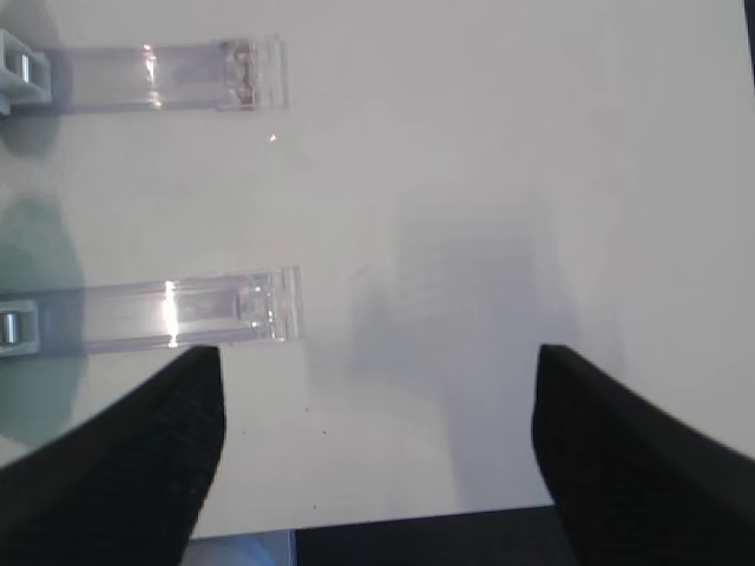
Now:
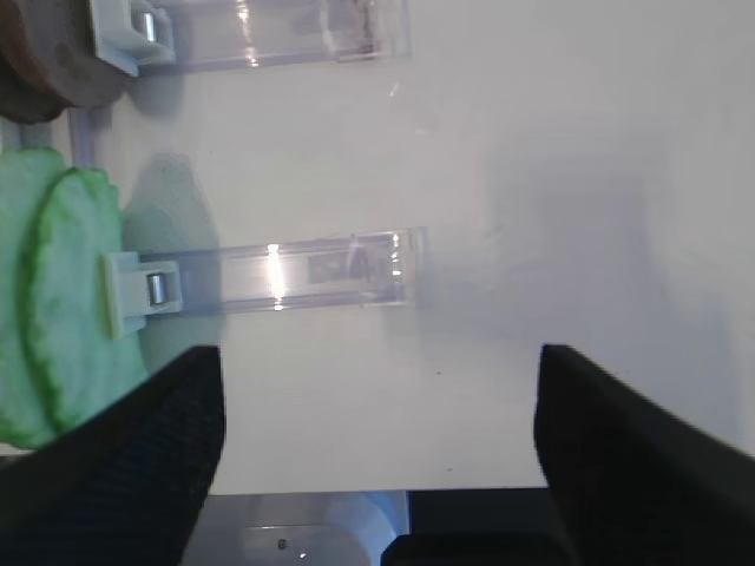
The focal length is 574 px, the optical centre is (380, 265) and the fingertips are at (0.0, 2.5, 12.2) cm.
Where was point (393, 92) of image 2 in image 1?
[270, 141]
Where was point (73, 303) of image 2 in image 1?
out of view
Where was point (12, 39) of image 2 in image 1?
out of view
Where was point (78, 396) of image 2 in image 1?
out of view
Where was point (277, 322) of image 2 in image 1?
[143, 363]
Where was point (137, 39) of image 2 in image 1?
[11, 79]
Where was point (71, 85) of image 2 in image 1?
out of view
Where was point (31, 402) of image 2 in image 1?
out of view
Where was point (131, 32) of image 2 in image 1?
[5, 72]
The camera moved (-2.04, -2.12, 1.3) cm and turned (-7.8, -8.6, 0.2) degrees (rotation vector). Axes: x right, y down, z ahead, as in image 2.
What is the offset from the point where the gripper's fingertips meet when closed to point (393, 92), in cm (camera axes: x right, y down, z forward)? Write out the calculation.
Match in image 1: (270, 141)
Lens distortion: small
Without the rotation = (270, 141) rotated by (7.8, 8.6, -0.2) degrees = (354, 59)
Disparity in x = 354 - 393 = -39 px
Pixels from centre = 354 - 380 = -26 px
Depth = (focal length × move right - pixels from centre × move ahead) / disparity = (574 × (-2.04) - (-26) × 1.3) / (-39) = (-1170.96 - (-33.8)) / (-39) = -1137.16 / (-39) = 29.2 cm
Right of the camera = (x - centre x) × depth / focal length = (393 - 380) × 29.2 / 574 = 0.7 cm
Down from the camera = (y - centre y) × depth / focal length = (92 - 265) × 29.2 / 574 = -8.8 cm
Offset = (right, down, depth) - fingertips = (0.7, -8.8, 29.2) - (0.0, 2.5, 12.2) = (0.7, -11.3, 17.0) cm
Would closing now pinch that exact spot? no
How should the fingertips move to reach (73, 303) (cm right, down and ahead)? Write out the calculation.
Match in image 1: out of view, so can't triangulate
Depth ≈ 22.0 cm
Right of the camera ≈ -11.6 cm
Down from the camera ≈ 1.5 cm
Offset = (right, down, depth) - fingertips = (-11.6, 1.5, 22.0) - (0.0, 2.5, 12.2) = (-11.6, -1.0, 9.8) cm
Would closing now pinch that exact spot? no
